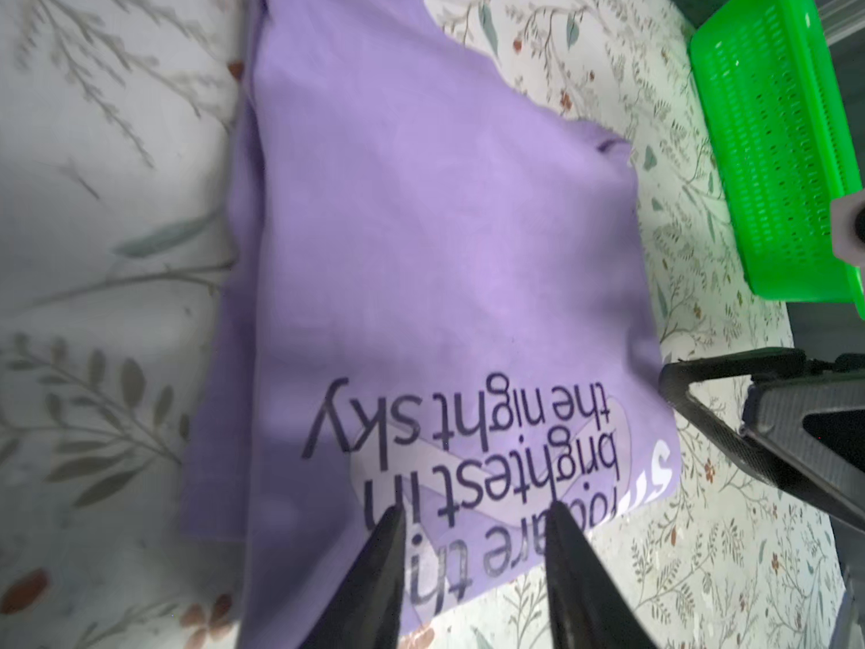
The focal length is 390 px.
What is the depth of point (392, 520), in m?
0.085
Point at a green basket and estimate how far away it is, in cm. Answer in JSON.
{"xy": [770, 96], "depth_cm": 39.1}
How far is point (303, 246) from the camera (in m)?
0.109
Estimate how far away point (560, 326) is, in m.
0.175
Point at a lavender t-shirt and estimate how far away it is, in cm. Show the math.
Position in the image: (433, 322)
Opposite edges: (431, 19), (431, 616)
Apparent span = 616 - 19 = 597 px
Real span: about 21.1 cm
Distance = focal length * real span / apparent span = 390 * 21.1 / 597 = 13.8 cm
